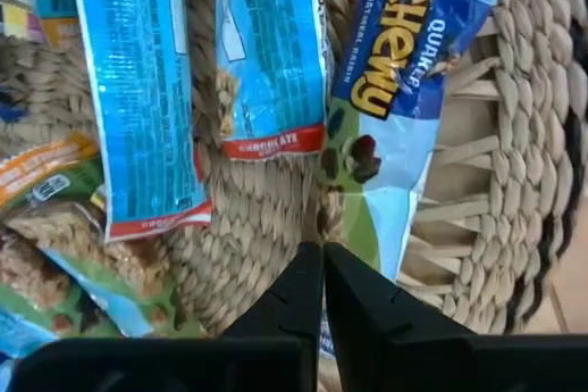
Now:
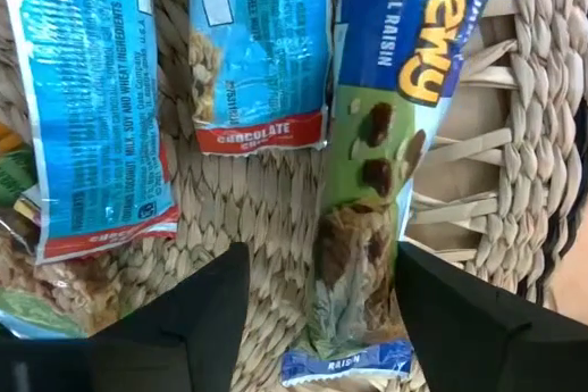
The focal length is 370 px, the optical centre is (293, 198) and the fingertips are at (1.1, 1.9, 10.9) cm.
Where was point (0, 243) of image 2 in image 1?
[81, 226]
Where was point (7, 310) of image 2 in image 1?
[86, 276]
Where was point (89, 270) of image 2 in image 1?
[142, 249]
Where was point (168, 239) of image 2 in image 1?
[204, 227]
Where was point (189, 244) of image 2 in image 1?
[220, 233]
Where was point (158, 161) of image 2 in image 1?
[192, 166]
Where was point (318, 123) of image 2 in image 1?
[320, 133]
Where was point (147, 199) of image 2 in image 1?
[183, 194]
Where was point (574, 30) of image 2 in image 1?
[557, 45]
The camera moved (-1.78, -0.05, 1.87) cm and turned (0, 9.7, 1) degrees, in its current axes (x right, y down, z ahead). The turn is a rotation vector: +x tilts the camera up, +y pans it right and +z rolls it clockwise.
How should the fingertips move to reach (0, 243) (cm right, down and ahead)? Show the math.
Same point in image 1: (81, 226)
Lens distortion: small, but the point shifts too little to triangulate reliably
Depth by eye ≈ 8.9 cm
Right of the camera = (x - centre x) × depth / focal length = (0 - 293) × 8.9 / 370 = -7.0 cm
Down from the camera = (y - centre y) × depth / focal length = (243 - 198) × 8.9 / 370 = 1.1 cm
Offset = (right, down, depth) - fingertips = (-7.0, 1.1, 8.9) - (1.1, 1.9, 10.9) = (-8.1, -0.8, -2.0) cm
Between the fingers? no
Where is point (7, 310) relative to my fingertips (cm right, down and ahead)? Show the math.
Same point in image 1: (86, 276)
Lens distortion: small
Without the rotation = (86, 276) rotated by (0, -9.7, -1) degrees = (-4, 290)
Parallax in y = 290 - 310 = -20 px
Pixels from centre = 290 - 198 = 92 px
Depth = (focal length × move down - pixels from centre × move ahead) / parallax = (370 × (-0.05) - 92 × 1.87) / (-20) = (-18.5 - 172.04) / (-20) = -190.54 / (-20) = 9.5 cm
Right of the camera ≈ -7.5 cm
Down from the camera ≈ 2.9 cm
Offset = (right, down, depth) - fingertips = (-7.5, 2.9, 9.5) - (1.1, 1.9, 10.9) = (-8.6, 1.0, -1.4) cm
Between the fingers? no
